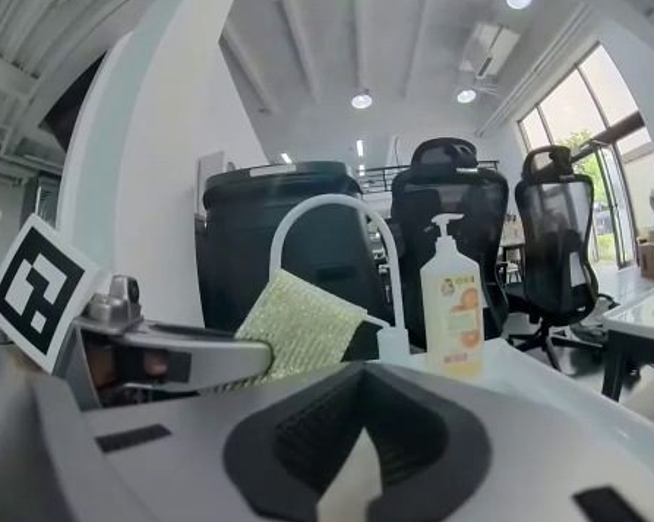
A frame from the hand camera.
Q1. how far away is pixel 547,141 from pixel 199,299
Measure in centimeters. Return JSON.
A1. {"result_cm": 653.5}

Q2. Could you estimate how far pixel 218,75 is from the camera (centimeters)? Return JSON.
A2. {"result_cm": 200.4}

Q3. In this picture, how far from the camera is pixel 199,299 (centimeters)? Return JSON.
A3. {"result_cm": 57.1}

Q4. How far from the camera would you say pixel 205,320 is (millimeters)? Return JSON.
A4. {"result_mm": 632}

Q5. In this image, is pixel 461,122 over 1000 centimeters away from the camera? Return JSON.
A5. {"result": false}

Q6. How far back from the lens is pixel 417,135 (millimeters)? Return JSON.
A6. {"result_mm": 4852}

